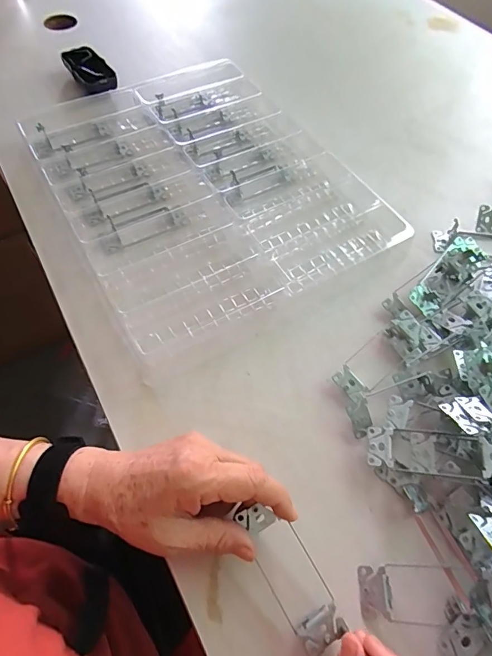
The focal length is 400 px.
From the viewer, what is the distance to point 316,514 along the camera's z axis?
1.099 ft

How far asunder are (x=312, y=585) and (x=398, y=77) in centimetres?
71.2

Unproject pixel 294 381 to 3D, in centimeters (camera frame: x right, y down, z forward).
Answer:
(4.7, 5.2, 39.0)

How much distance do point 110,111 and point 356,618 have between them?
0.634 m

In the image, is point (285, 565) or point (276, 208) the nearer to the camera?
point (285, 565)

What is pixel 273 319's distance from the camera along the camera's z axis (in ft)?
1.384

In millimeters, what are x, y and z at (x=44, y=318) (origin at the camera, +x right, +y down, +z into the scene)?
(-515, -25, 1027)

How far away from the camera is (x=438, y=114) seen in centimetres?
61.3

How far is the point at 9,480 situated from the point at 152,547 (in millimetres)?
115

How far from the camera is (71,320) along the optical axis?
421 mm

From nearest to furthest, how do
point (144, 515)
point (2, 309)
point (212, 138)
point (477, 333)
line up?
point (144, 515) → point (477, 333) → point (212, 138) → point (2, 309)

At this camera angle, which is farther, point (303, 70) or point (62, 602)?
point (303, 70)

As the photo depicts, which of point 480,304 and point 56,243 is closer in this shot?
point 480,304

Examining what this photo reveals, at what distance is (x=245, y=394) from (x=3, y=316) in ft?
2.729

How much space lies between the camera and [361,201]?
0.501 meters

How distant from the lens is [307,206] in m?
0.497

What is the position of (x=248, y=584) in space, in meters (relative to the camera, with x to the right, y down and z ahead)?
(0.002, 0.197, 0.307)

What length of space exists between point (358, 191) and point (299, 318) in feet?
0.638

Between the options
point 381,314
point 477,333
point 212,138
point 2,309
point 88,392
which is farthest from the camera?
point 88,392

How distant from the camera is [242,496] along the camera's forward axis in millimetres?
282

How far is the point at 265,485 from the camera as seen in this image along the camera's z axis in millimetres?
288

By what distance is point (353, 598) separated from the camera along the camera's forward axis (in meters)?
0.303

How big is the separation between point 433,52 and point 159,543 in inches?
33.48
